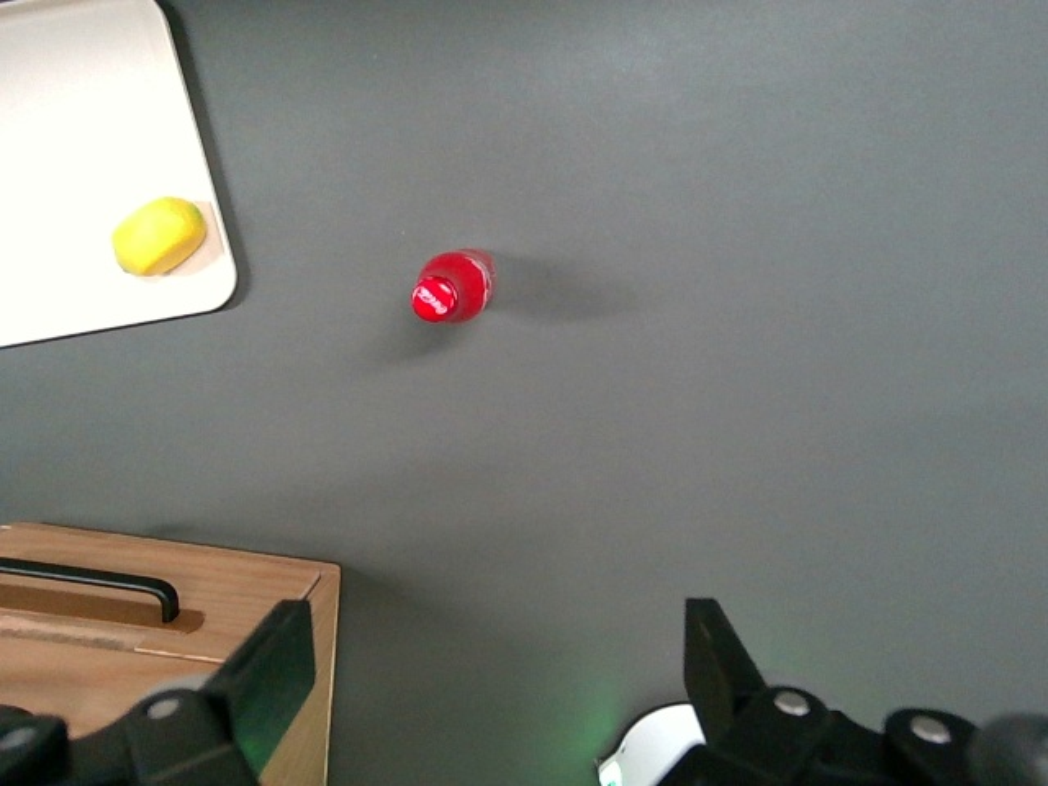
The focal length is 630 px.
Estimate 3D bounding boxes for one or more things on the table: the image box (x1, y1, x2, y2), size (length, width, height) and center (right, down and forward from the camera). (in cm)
red bottle: [411, 249, 496, 323]; [4.6, 4.5, 14.9]; [-4.8, -8.5, 48.5] cm

